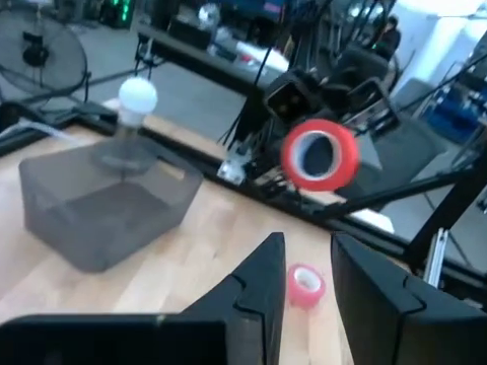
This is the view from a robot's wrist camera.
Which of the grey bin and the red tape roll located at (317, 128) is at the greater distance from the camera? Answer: the grey bin
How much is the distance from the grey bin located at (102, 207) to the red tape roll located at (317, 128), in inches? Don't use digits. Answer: fourteen inches
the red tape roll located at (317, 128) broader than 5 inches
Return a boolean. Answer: false
